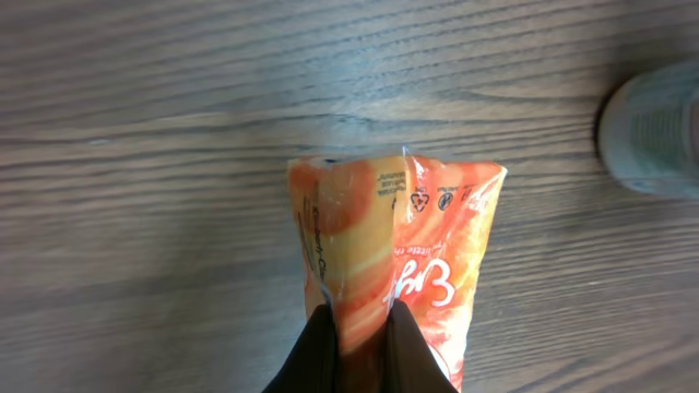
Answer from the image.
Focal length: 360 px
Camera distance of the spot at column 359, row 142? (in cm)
About 18 cm.
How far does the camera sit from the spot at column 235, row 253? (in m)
About 0.17 m.
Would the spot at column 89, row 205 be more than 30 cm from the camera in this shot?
No.
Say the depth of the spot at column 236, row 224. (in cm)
About 17 cm.
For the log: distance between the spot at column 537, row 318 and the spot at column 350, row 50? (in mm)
About 181 mm.
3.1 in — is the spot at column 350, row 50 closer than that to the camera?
No.
